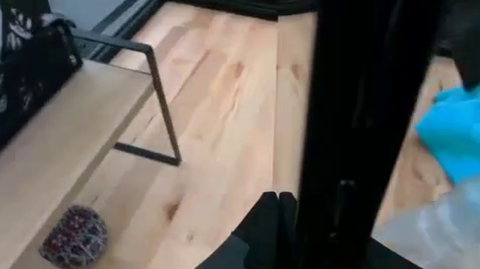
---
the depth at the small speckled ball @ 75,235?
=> 348 mm.
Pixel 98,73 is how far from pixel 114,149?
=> 159 mm.
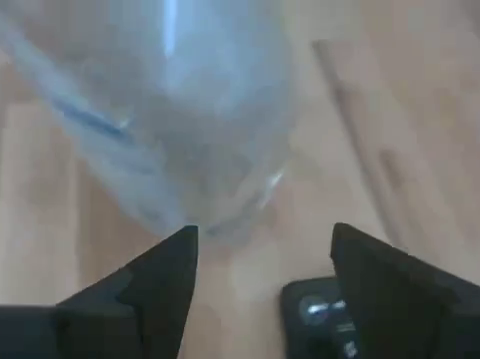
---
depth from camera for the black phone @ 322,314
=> 162 mm.
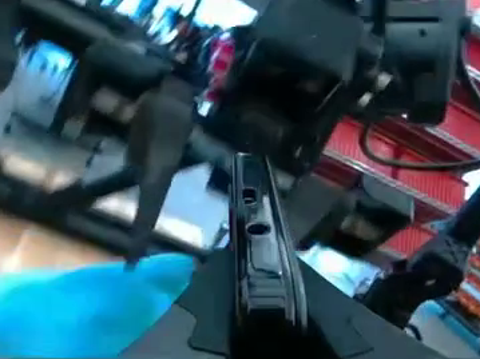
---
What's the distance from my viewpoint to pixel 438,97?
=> 255 mm.
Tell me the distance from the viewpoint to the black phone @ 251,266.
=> 78 mm.
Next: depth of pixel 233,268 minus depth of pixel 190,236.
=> -543 mm.
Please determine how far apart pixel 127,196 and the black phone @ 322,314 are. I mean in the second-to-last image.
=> 127 mm.
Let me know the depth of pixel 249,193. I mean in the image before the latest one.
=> 196 mm.
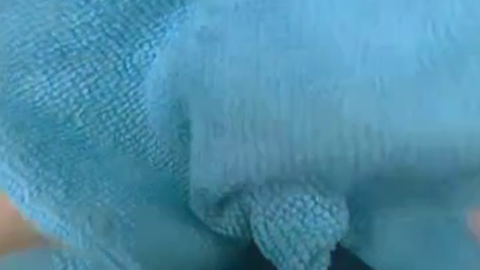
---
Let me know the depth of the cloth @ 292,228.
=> 88 mm.
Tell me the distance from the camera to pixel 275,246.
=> 87 mm.
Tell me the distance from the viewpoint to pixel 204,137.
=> 96 mm.
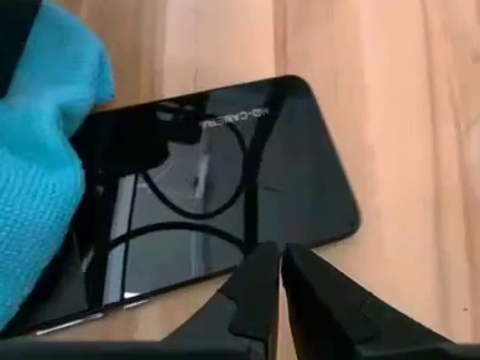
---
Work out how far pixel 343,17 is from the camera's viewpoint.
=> 202 mm.
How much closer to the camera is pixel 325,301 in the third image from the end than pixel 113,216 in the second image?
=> 113 mm.
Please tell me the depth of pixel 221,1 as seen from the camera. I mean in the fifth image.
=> 197 mm.
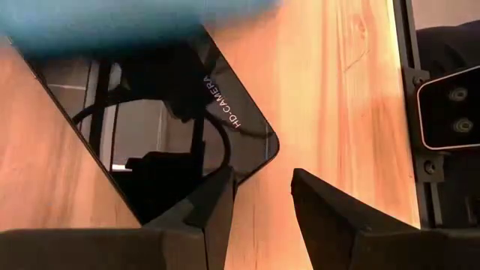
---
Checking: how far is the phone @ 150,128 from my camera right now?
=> 100 mm.
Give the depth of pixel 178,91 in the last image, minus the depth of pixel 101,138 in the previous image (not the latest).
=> -56 mm.
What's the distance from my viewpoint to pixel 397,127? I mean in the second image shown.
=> 219 mm.
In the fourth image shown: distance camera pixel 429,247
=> 106 mm.
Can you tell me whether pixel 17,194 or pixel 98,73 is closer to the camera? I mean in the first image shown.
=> Pixel 17,194.
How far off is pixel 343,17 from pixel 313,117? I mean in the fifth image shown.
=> 63 mm.
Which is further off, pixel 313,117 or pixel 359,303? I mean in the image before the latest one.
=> Pixel 313,117.
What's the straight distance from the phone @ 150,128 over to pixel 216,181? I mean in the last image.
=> 37 mm.
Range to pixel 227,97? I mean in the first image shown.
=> 536 mm.
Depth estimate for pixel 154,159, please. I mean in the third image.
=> 203 mm.
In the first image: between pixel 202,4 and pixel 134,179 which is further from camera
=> Pixel 202,4.
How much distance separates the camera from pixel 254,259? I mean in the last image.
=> 107 mm.
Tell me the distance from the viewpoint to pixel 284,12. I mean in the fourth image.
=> 96 mm.
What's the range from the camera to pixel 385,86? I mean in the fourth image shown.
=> 98 mm.
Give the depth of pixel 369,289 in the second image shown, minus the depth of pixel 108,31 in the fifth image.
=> -101 mm.
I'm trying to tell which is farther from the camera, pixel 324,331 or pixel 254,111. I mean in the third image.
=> Pixel 254,111.
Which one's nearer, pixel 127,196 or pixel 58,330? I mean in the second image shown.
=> Pixel 58,330.
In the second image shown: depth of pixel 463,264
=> 181 mm.
